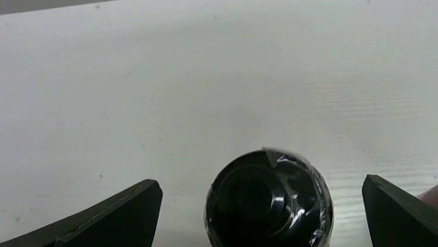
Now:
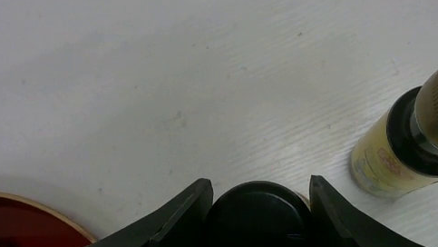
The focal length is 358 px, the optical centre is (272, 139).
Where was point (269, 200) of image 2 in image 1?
moved
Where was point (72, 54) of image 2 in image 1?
[307, 143]
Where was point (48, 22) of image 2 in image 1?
[289, 101]
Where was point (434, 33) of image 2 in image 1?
out of view
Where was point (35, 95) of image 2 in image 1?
hidden
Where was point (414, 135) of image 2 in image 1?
moved
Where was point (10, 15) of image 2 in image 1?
[253, 82]
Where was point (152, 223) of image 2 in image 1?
on the gripper
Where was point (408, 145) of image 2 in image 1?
moved
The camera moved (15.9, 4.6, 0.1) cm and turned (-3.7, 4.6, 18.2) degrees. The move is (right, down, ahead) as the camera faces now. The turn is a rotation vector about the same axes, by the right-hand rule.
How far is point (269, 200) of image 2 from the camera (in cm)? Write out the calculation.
Same point in image 1: it moved, so can't triangulate
Depth ~ 12.5 cm
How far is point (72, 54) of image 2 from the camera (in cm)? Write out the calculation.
Same point in image 1: (307, 143)
Lens distortion: small
Corrected for the turn = (307, 143) rotated by (3.7, -4.6, -18.2) degrees = (275, 114)
Shift in x = 275 - 72 = 203 px
Pixels from centre = 275 - 272 = 3 px
Depth = (focal length * move right - pixels from centre * move ahead) / shift = (358 * 15.9 - 3 * 0.1) / 203 = (5692.2 - 0.3) / 203 = 5691.9 / 203 = 28.0 cm
